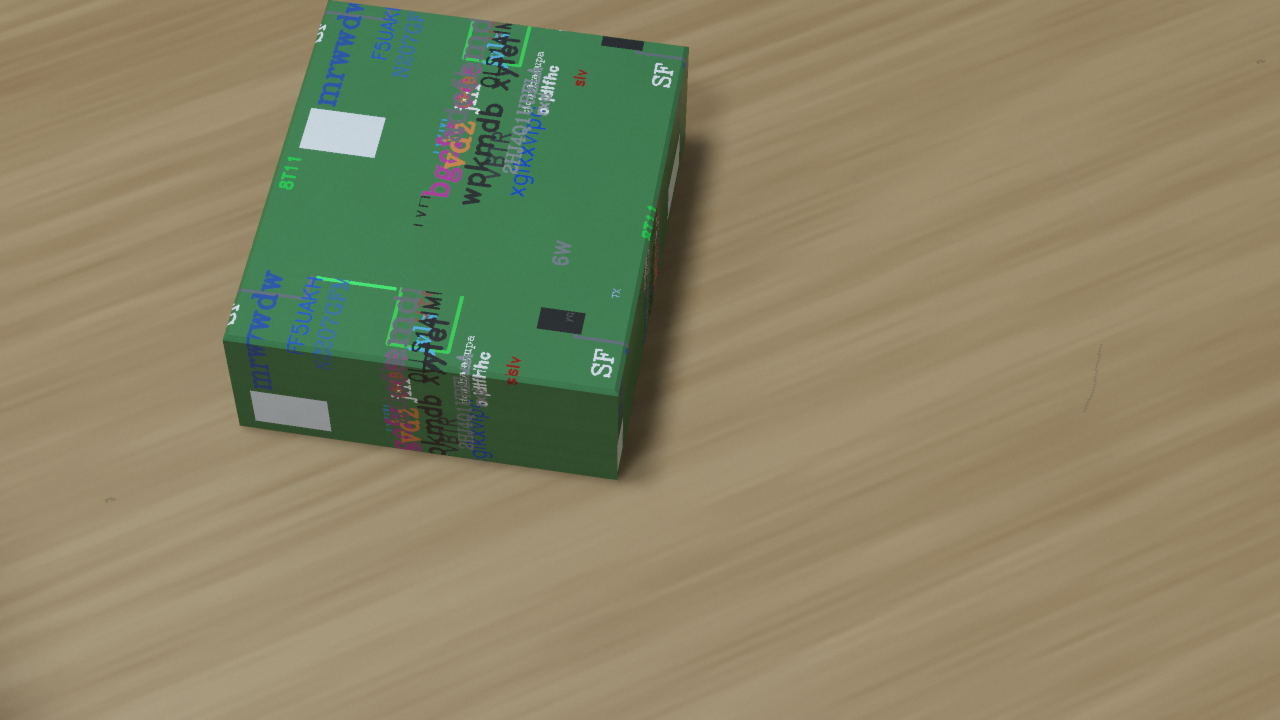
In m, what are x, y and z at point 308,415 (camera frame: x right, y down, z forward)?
(-0.061, 0.010, 0.486)

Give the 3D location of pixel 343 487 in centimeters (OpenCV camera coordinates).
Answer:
(-5.5, 2.3, 48.7)

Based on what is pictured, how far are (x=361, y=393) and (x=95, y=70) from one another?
0.367ft

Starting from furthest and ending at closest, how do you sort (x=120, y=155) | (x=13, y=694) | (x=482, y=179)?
1. (x=120, y=155)
2. (x=482, y=179)
3. (x=13, y=694)

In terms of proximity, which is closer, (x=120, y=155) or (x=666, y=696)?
(x=666, y=696)

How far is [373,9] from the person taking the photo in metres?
0.515

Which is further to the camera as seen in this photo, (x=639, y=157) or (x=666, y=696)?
(x=639, y=157)

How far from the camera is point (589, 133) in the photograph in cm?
49.8

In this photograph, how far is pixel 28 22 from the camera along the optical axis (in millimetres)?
551

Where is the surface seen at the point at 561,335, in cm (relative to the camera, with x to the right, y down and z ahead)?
(-1.4, -0.4, 47.1)

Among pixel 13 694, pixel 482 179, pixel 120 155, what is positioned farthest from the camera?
pixel 120 155

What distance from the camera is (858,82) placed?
0.544 m

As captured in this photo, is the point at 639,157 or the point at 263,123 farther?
the point at 263,123

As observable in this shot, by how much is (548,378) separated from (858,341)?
71mm

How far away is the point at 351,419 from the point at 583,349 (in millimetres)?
47

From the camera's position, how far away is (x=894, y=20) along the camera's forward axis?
21.82 inches

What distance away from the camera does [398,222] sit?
48.5cm

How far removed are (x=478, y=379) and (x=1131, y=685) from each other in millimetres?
127

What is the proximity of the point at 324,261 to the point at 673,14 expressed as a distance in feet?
0.369

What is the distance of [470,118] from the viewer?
19.67 inches

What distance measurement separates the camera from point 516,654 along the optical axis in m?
0.467

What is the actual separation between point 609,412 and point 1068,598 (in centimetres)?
8.9

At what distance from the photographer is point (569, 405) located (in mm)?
470
